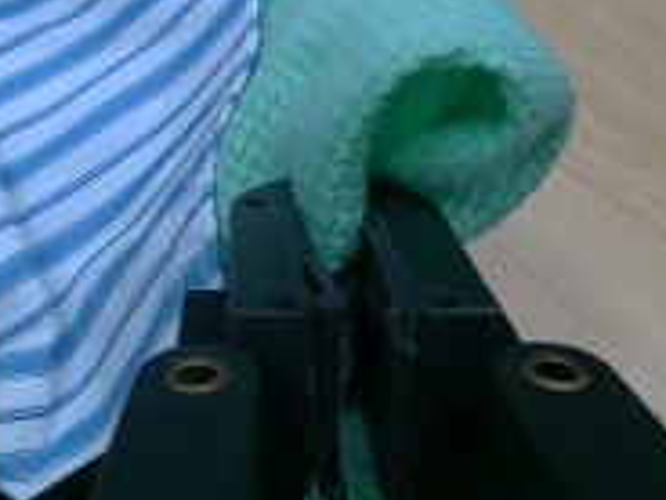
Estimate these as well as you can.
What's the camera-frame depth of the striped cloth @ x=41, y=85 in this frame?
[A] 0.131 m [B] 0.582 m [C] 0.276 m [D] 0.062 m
[A]
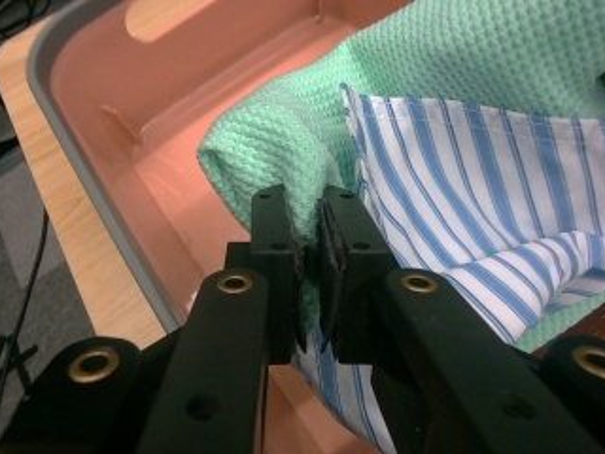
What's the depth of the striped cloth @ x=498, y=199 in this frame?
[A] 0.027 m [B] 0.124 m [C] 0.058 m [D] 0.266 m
[B]
